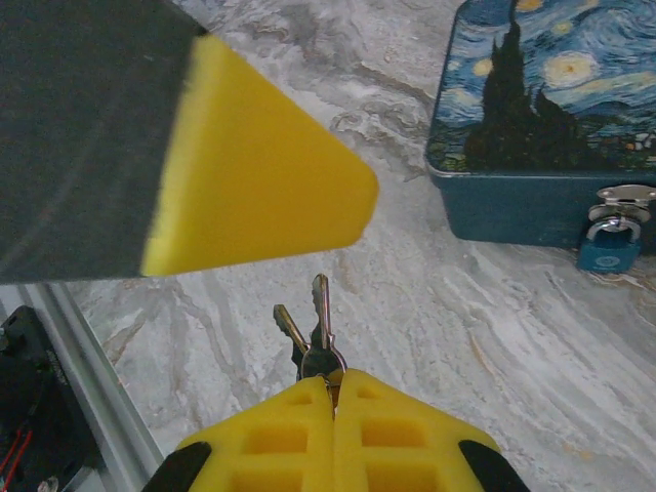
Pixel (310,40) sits 410 mm from the camera.
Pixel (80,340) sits 346 mm from the camera.
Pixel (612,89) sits 175 mm from the camera.
